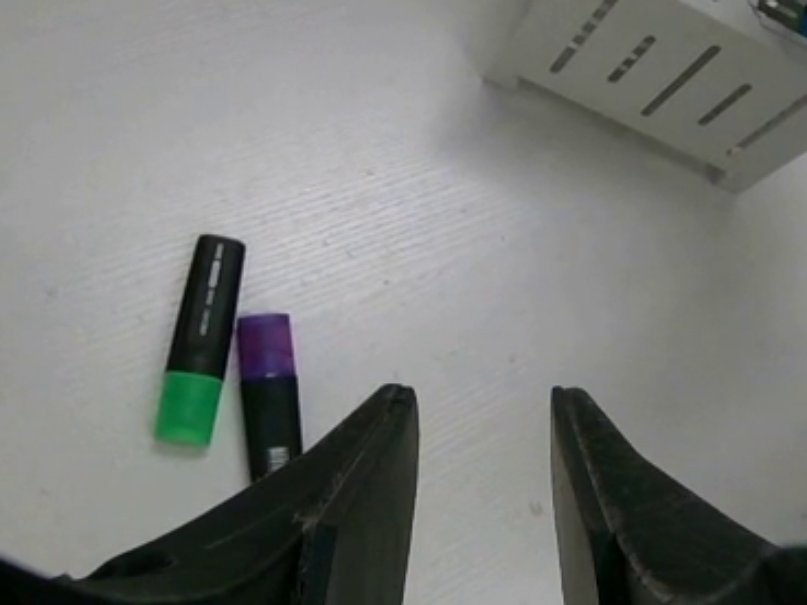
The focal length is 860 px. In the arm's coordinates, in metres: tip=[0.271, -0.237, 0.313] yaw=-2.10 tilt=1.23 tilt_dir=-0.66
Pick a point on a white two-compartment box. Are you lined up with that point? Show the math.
White two-compartment box: at (696, 60)
Spot straight below the gripper: (281, 524)
Gap right in the image ≈ 0.188 m
Gap up in the image ≈ 0.242 m
Image right, in the arm's axes = (cos(yaw), sin(yaw)) = (cos(-2.10), sin(-2.10)) = (-0.505, -0.863)
Image up, in the arm's axes = (-sin(yaw), cos(yaw)) = (0.863, -0.505)
Move = gap right × image right + gap up × image up = 0.188 × (-0.505, -0.863) + 0.242 × (0.863, -0.505) = (0.114, -0.284) m
Target = tip + move = (0.271, -0.237) + (0.114, -0.284) = (0.385, -0.521) m
Length of the move = √(0.114² + (-0.284)²) = 0.306 m
Lined up (within 0.02 m)? 0.306 ≥ 0.02, so no
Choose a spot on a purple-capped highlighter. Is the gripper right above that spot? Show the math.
Purple-capped highlighter: at (262, 334)
Spot straight below the gripper: (281, 524)
Gap right in the image ≈ -0.018 m
Gap up in the image ≈ 0.089 m
Image right, in the arm's axes = (cos(yaw), sin(yaw)) = (cos(-2.10), sin(-2.10)) = (-0.505, -0.863)
Image up, in the arm's axes = (-sin(yaw), cos(yaw)) = (0.863, -0.505)
Move = gap right × image right + gap up × image up = -0.018 × (-0.505, -0.863) + 0.089 × (0.863, -0.505) = (0.086, -0.029) m
Target = tip + move = (0.271, -0.237) + (0.086, -0.029) = (0.357, -0.266) m
Length of the move = √(0.086² + (-0.029)²) = 0.091 m
Lined up (within 0.02 m)? 0.091 ≥ 0.02, so no
